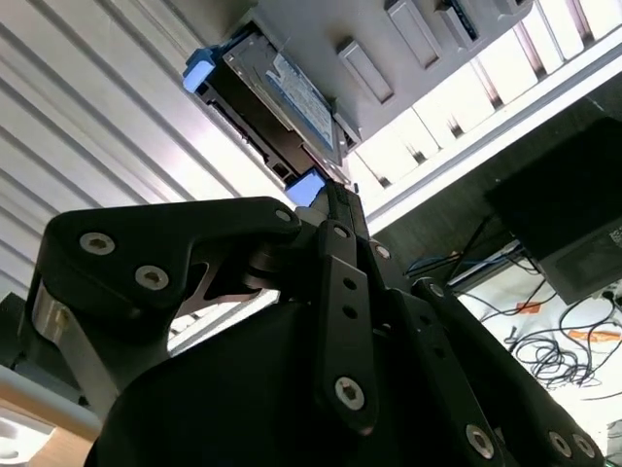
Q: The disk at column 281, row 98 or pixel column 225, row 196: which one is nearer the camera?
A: the disk at column 281, row 98
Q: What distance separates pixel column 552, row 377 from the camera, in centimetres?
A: 161.0 centimetres
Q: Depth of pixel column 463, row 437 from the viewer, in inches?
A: 2.5 inches
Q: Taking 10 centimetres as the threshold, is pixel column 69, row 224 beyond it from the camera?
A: no
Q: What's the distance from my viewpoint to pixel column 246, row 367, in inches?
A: 2.7 inches
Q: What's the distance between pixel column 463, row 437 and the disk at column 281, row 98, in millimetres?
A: 179 millimetres
